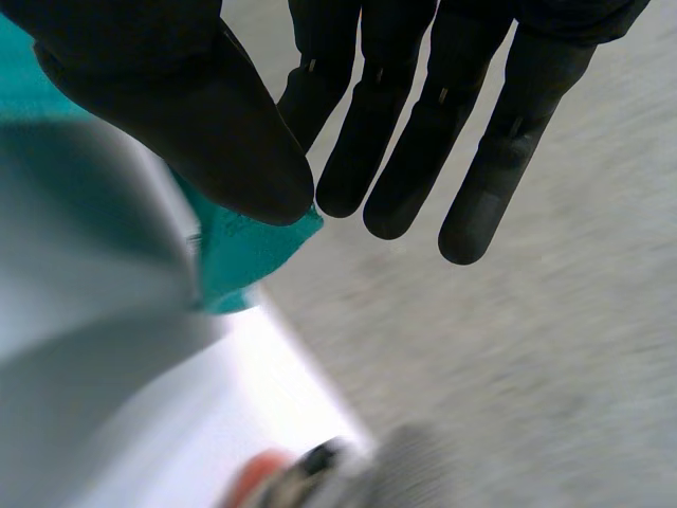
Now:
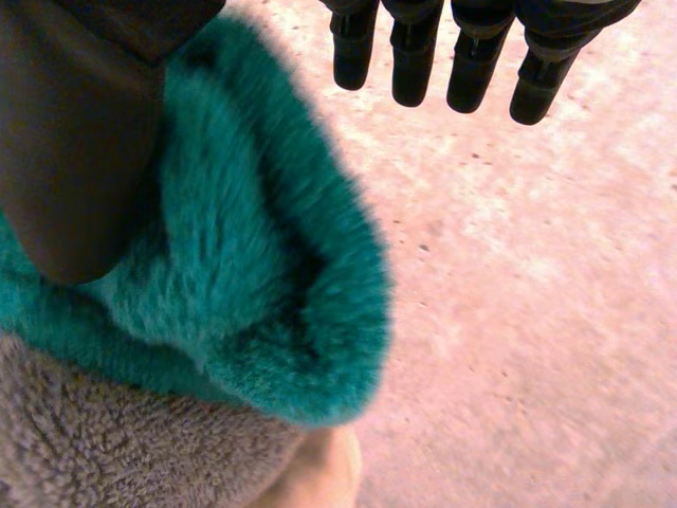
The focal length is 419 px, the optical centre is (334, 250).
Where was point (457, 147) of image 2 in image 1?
[630, 335]
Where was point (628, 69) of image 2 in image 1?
out of view
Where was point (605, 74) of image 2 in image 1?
out of view
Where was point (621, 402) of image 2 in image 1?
out of view
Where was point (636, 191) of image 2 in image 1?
out of view
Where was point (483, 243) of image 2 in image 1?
[621, 434]
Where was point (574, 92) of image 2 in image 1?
out of view
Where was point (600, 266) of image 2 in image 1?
out of view
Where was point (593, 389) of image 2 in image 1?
out of view
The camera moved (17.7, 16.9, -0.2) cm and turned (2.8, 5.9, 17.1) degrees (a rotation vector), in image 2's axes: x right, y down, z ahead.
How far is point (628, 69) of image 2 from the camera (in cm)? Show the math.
Match in image 1: out of view, so can't triangulate
Depth: about 55.3 cm
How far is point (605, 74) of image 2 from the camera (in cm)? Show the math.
Match in image 1: out of view, so can't triangulate
Depth: about 55.4 cm
